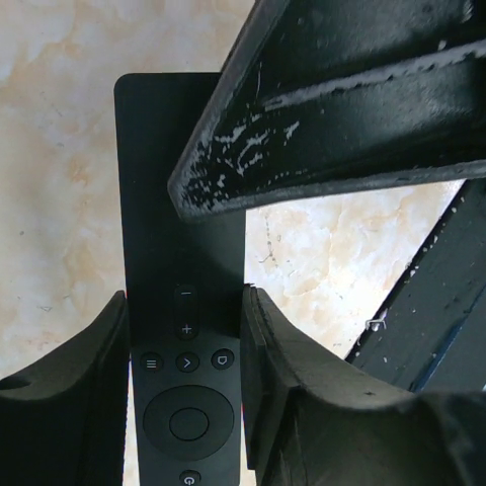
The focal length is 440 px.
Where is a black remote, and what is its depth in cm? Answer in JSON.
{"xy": [184, 257], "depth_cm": 13.7}
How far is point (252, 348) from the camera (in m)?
0.118
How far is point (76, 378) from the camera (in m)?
0.078
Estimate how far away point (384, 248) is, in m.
0.294
